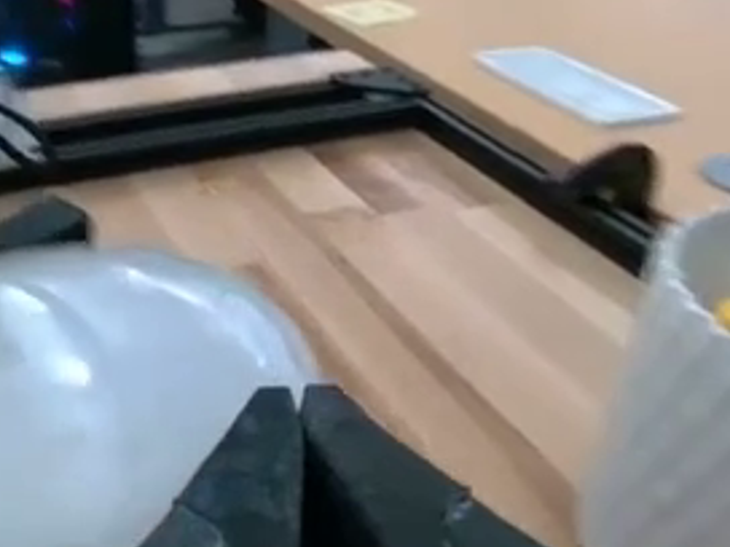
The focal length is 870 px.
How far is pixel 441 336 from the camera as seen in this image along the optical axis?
424 millimetres

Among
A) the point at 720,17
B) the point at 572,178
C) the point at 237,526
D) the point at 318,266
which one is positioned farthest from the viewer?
the point at 720,17

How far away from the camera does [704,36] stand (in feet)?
2.85

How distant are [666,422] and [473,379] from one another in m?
0.12

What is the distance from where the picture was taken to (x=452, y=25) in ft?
2.80

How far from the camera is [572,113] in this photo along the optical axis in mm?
670

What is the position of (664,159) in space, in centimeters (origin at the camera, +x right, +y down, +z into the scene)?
(19.6, -7.6, 62.3)

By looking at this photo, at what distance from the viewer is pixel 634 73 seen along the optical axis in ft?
2.51

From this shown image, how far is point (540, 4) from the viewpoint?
0.93m

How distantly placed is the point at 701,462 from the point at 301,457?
223mm

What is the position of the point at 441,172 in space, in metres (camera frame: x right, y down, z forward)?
(0.046, -0.065, 0.576)

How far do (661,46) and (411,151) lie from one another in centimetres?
34.9

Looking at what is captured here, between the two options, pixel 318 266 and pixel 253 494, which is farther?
pixel 318 266

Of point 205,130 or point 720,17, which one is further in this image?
point 720,17

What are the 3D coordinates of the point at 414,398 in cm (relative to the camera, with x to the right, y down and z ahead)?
(2.0, 5.5, 38.4)

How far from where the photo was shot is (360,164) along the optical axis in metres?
0.58

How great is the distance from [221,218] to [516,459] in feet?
0.76

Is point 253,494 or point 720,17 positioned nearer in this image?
point 253,494

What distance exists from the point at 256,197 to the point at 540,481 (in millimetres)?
258

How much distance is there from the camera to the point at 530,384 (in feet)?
1.31

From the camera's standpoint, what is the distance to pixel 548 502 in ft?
1.12

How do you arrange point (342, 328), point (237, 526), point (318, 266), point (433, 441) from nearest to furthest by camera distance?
point (237, 526), point (433, 441), point (342, 328), point (318, 266)

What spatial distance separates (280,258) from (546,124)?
0.25 m
